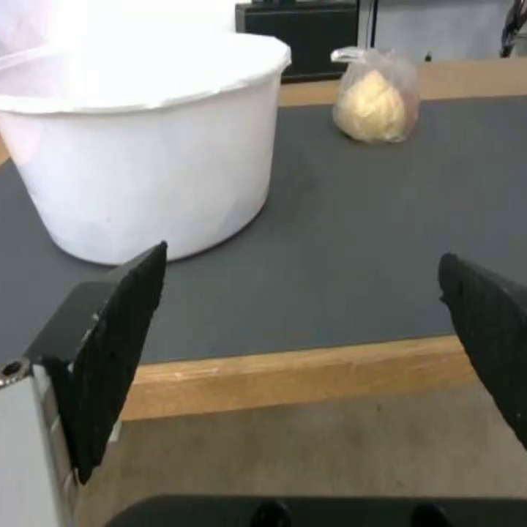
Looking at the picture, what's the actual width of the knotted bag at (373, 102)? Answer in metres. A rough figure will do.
Just about 0.09 m.
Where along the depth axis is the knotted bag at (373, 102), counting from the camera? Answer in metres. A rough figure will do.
Somewhere near 0.38 m.
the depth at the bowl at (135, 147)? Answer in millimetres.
The depth is 194 mm.
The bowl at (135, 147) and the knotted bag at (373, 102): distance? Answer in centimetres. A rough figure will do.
~28 cm
